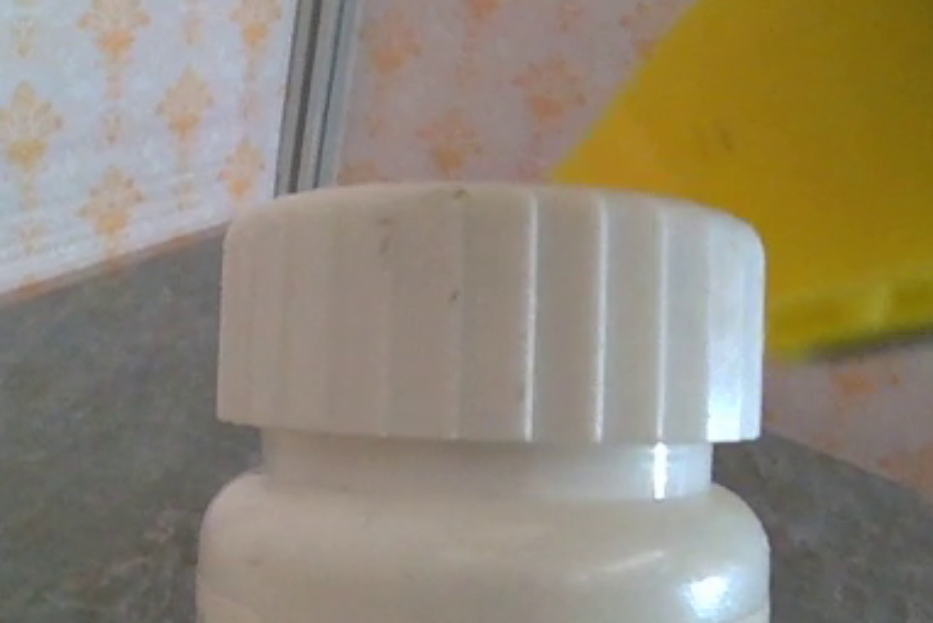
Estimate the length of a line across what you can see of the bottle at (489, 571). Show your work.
Physical span ≈ 3.9 cm
Edges: (199, 571), (768, 571)
Span in the image = 768 − 199 = 569 px
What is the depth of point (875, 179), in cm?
9.7
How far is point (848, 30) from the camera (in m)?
0.102
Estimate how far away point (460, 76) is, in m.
0.762
